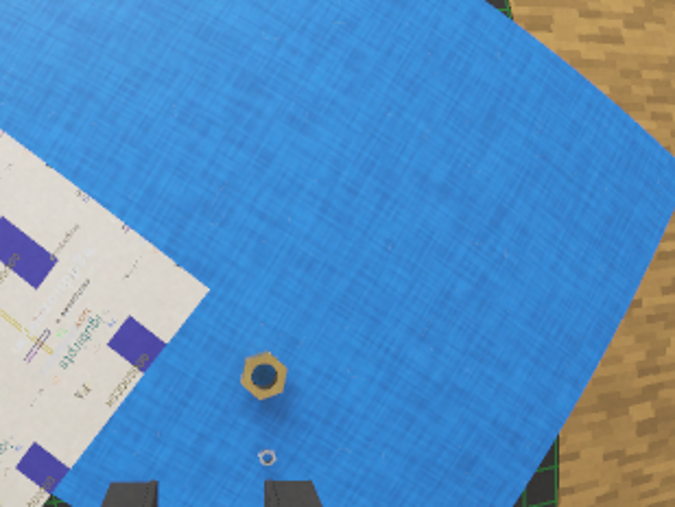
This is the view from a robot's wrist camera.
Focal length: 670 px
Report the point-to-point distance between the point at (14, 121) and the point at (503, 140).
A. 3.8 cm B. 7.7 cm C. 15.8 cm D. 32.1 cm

D.

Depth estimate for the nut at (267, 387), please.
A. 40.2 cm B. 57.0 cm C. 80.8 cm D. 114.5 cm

A.

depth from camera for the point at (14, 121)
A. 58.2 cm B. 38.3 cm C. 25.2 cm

B.

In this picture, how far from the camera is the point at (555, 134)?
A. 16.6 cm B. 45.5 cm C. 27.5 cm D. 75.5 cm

B.

